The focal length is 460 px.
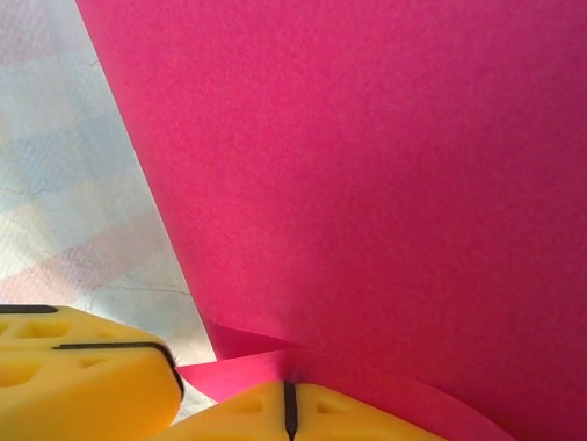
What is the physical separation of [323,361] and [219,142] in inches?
1.64

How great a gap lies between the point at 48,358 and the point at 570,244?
0.089 m

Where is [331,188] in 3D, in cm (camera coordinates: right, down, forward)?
(0.5, -0.4, 6.3)

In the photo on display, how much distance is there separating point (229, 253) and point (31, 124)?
0.079 metres

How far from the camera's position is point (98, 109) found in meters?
0.098

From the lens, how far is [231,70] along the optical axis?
2.59 inches

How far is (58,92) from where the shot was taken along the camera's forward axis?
0.348 feet

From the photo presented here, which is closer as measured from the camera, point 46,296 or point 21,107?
point 21,107

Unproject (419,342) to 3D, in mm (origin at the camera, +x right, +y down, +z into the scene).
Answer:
(18, 17, 64)

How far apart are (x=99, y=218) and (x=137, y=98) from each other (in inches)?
1.91

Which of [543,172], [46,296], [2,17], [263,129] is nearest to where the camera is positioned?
[543,172]

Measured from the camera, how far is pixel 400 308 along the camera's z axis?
6.4cm

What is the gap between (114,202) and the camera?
0.111 m

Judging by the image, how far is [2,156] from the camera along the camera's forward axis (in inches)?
5.94

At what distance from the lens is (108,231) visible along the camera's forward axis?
0.120 meters

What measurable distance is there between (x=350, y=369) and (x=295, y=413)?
12 millimetres

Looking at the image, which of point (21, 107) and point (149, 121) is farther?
point (21, 107)

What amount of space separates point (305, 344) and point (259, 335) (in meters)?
0.013

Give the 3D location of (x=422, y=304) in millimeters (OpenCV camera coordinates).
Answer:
(17, 11, 61)

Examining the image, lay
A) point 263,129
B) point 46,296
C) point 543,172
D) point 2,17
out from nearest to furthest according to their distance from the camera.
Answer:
point 543,172 < point 263,129 < point 2,17 < point 46,296

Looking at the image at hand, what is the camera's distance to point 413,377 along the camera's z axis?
6.8 cm

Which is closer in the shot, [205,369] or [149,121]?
[149,121]

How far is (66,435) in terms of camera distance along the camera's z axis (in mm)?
75
